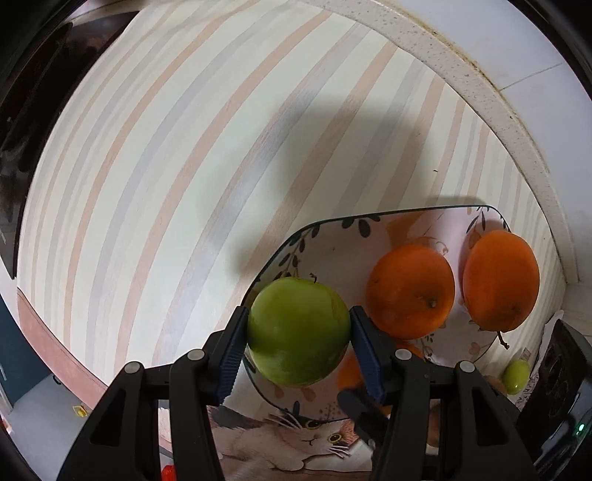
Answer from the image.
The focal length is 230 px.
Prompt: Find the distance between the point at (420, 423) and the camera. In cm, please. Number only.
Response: 4.2

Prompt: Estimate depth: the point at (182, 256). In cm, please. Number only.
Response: 14.9

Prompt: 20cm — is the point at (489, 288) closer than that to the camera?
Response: yes

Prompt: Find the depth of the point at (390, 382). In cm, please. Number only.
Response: 6.7

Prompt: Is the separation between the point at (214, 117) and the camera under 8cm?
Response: no

